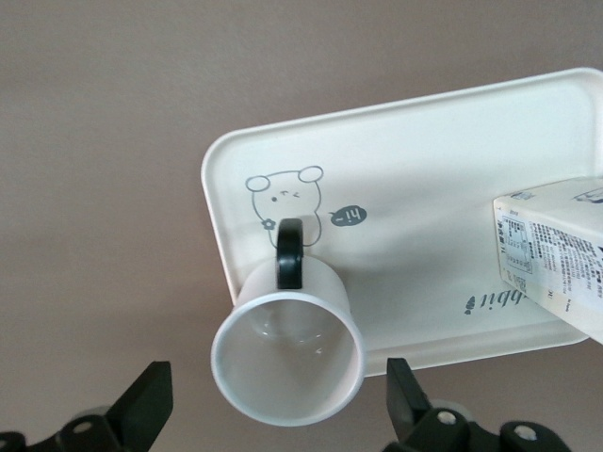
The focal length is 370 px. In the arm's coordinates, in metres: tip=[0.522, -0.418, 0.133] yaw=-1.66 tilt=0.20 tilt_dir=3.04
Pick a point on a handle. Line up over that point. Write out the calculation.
Handle: pixel (289, 240)
Going straight down, the gripper lands at: (291, 259)
Gap right in the image ≈ 0.002 m
Gap up in the image ≈ 0.037 m
Image right, in the arm's axes = (cos(yaw), sin(yaw)) = (cos(-1.66), sin(-1.66)) = (-0.089, -0.996)
Image up, in the arm's axes = (-sin(yaw), cos(yaw)) = (0.996, -0.089)
Move = gap right × image right + gap up × image up = 0.002 × (-0.089, -0.996) + 0.037 × (0.996, -0.089) = (0.037, -0.005) m
Goal = tip + move = (0.522, -0.418) + (0.037, -0.005) = (0.559, -0.423) m
Distance to move = √(0.037² + (-0.005)²) = 0.037 m
Lined up to begin with (within 0.02 m)? 0.037 ≥ 0.02, so no
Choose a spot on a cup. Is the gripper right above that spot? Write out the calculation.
Cup: pixel (287, 348)
Going straight down, the gripper lands at: (291, 259)
Gap right in the image ≈ -0.006 m
Gap up in the image ≈ -0.073 m
Image right, in the arm's axes = (cos(yaw), sin(yaw)) = (cos(-1.66), sin(-1.66)) = (-0.089, -0.996)
Image up, in the arm's axes = (-sin(yaw), cos(yaw)) = (0.996, -0.089)
Move = gap right × image right + gap up × image up = -0.006 × (-0.089, -0.996) + (-0.073) × (0.996, -0.089) = (-0.072, 0.012) m
Goal = tip + move = (0.522, -0.418) + (-0.072, 0.012) = (0.450, -0.406) m
Distance to move = √((-0.072)² + 0.012²) = 0.073 m
Lined up (within 0.02 m)? 0.073 ≥ 0.02, so no
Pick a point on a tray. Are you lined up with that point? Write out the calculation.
Tray: pixel (392, 184)
Going straight down, the gripper lands at: (291, 259)
Gap right in the image ≈ 0.078 m
Gap up in the image ≈ 0.060 m
Image right, in the arm's axes = (cos(yaw), sin(yaw)) = (cos(-1.66), sin(-1.66)) = (-0.089, -0.996)
Image up, in the arm's axes = (-sin(yaw), cos(yaw)) = (0.996, -0.089)
Move = gap right × image right + gap up × image up = 0.078 × (-0.089, -0.996) + 0.060 × (0.996, -0.089) = (0.053, -0.083) m
Goal = tip + move = (0.522, -0.418) + (0.053, -0.083) = (0.575, -0.501) m
Distance to move = √(0.053² + (-0.083)²) = 0.098 m
Lined up (within 0.02 m)? 0.098 ≥ 0.02, so no
